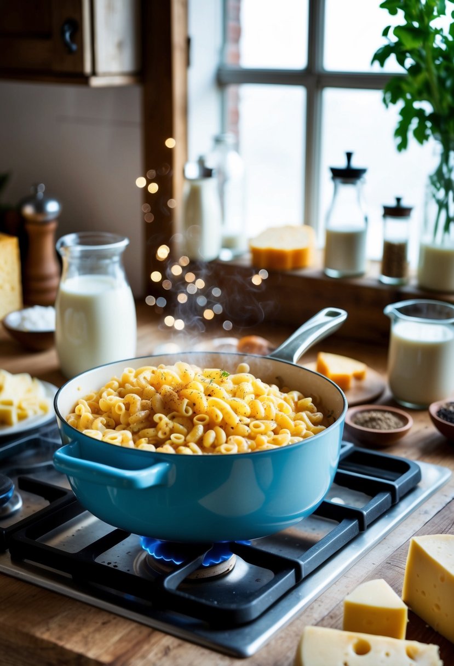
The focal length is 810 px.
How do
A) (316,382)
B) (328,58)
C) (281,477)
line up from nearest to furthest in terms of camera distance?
(281,477) < (316,382) < (328,58)

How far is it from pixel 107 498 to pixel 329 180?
132 cm

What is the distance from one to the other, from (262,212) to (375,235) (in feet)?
1.06

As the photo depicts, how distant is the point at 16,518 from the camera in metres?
1.11

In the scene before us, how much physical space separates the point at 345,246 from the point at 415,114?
349 mm

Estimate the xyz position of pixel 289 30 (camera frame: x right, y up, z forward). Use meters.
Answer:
(0.15, 0.74, 2.00)

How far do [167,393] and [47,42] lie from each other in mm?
1183

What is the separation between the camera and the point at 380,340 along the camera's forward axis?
6.05 ft

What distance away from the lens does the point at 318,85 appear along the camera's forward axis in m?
1.98

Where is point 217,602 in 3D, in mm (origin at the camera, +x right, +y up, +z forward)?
(-10, -304, 917)

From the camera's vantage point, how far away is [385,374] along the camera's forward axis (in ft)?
5.53

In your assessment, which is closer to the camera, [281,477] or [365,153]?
[281,477]

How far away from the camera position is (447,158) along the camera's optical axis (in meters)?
1.62

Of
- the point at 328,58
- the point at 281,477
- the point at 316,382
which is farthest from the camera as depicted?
the point at 328,58

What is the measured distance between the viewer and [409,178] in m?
1.95

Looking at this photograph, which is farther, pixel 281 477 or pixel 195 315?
pixel 195 315

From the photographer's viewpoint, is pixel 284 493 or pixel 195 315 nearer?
pixel 284 493

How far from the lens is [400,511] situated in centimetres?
112

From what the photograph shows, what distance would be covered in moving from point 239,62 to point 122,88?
31 centimetres

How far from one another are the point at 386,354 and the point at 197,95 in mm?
812

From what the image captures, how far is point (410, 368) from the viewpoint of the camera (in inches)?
58.7

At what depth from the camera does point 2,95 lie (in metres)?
2.35

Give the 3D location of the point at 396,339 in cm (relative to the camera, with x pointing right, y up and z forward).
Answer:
(31, -1, 151)
